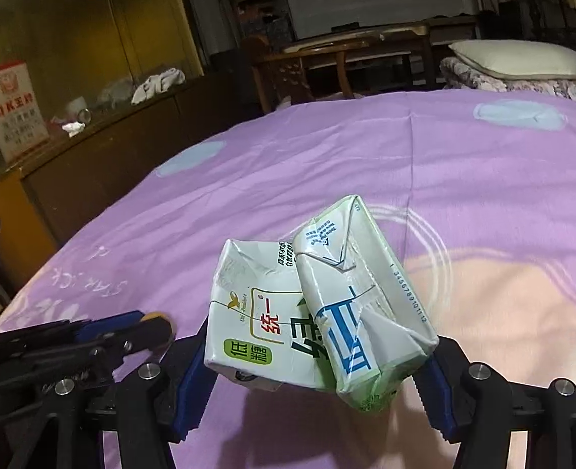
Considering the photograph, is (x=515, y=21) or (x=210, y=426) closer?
(x=210, y=426)

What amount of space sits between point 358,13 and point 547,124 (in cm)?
298.8

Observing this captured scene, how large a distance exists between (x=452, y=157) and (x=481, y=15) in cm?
324.1

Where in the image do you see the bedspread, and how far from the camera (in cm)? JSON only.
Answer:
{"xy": [517, 169], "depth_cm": 24.2}

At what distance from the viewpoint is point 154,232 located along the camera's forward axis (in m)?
0.35

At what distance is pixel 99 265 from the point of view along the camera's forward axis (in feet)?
1.09

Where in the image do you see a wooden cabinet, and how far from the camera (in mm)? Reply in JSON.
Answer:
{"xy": [102, 149], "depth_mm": 598}

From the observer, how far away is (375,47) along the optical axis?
1487 millimetres

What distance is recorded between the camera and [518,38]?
1.64m

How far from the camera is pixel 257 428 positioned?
135 millimetres

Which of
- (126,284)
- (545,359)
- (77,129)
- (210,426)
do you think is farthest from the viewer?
(77,129)

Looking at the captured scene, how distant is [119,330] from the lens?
0.539 ft

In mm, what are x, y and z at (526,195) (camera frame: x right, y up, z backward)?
(201, 33, -207)

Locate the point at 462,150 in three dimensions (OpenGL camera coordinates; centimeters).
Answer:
(19.6, 9.6, -30.4)

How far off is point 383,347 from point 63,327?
22.1 cm

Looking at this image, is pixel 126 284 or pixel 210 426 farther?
pixel 126 284

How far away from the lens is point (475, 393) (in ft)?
0.20

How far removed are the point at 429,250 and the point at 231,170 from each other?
0.33 meters

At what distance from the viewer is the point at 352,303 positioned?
86 millimetres
